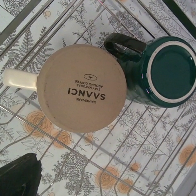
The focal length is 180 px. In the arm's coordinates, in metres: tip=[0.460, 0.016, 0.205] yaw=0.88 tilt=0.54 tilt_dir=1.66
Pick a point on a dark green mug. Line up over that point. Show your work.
Dark green mug: at (167, 69)
Where the gripper would land: (91, 127)
Gap right in the picture ≈ 0.084 m
Gap up in the picture ≈ 0.059 m
Picture right, in the arm's axes = (cos(yaw), sin(yaw)) = (cos(0.88), sin(0.88)) = (0.637, 0.771)
Picture up, in the arm's axes = (-sin(yaw), cos(yaw)) = (-0.771, 0.637)
Move = gap right × picture right + gap up × picture up = 0.084 × (0.637, 0.771) + 0.059 × (-0.771, 0.637) = (0.008, 0.102) m
New position = tip + move = (0.460, 0.016) + (0.008, 0.102) = (0.468, 0.118) m
Distance to move = √(0.008² + 0.102²) = 0.102 m
Lined up before the move (within 0.02 m)? 0.102 ≥ 0.02, so no
